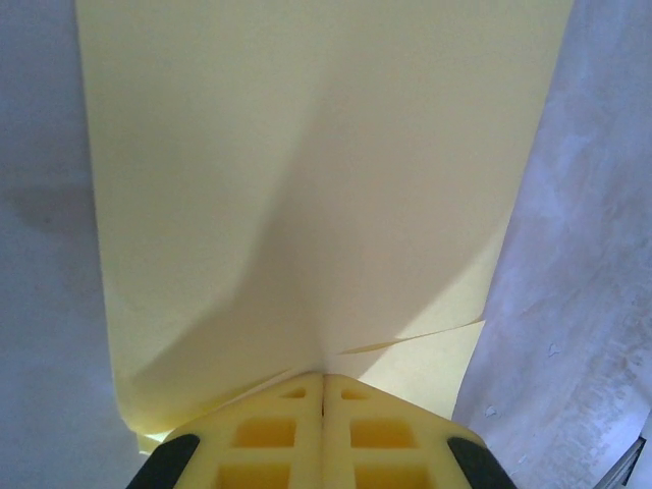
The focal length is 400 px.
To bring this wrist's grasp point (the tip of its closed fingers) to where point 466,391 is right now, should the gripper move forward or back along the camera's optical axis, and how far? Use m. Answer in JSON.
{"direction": "forward", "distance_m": 0.052}

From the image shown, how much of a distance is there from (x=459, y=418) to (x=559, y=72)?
0.122m

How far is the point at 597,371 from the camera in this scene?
0.263 metres

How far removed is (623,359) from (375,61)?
1.117 feet

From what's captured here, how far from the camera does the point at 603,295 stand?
0.216m

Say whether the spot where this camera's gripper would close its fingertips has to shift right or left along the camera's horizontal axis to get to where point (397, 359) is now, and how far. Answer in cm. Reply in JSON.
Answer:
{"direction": "right", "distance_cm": 2.1}

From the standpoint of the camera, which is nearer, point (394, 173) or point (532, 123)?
point (394, 173)

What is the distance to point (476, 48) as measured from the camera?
0.091 metres

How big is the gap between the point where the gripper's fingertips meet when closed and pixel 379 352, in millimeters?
19

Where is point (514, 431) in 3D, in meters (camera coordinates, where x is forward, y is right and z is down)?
(0.196, 0.097, 0.091)

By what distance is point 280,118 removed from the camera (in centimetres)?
6.5

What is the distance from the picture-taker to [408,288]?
10.1cm

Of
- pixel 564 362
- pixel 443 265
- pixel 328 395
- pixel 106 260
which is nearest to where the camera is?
pixel 106 260

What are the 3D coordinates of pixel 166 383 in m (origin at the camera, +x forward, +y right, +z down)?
(0.069, -0.026, 0.023)

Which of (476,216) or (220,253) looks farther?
(476,216)

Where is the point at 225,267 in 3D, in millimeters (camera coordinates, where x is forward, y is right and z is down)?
(68, -16, 3)

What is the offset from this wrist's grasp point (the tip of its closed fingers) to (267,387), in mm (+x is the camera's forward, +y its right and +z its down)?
(-11, -12, -5)

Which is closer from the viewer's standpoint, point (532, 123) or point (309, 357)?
point (309, 357)

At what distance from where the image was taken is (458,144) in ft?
0.319

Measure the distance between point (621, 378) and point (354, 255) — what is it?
0.357m

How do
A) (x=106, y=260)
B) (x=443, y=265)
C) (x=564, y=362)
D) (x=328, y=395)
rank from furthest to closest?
(x=564, y=362) → (x=443, y=265) → (x=328, y=395) → (x=106, y=260)

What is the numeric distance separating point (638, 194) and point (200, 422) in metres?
0.227

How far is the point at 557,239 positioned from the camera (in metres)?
0.154

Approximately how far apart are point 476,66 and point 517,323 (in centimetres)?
10.3

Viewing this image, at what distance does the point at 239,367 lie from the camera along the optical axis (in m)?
0.077

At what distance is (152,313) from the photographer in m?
0.063
